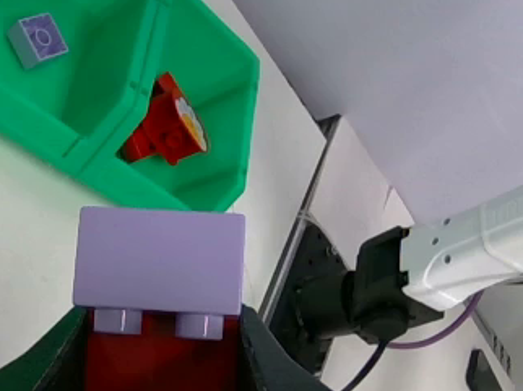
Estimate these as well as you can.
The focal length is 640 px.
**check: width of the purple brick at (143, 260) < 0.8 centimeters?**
no

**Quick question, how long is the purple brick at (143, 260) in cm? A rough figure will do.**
3 centimeters

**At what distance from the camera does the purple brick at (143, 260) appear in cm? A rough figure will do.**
12 centimeters

